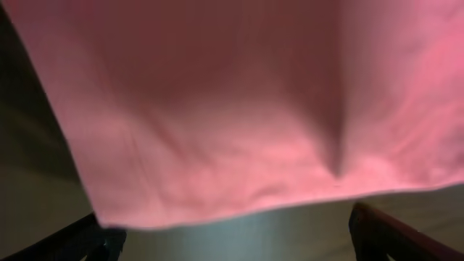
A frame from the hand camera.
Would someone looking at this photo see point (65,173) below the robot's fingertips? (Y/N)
N
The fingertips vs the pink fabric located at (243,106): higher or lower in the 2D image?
lower
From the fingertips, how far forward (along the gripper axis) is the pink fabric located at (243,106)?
16 millimetres
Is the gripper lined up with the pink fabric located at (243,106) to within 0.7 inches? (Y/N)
N
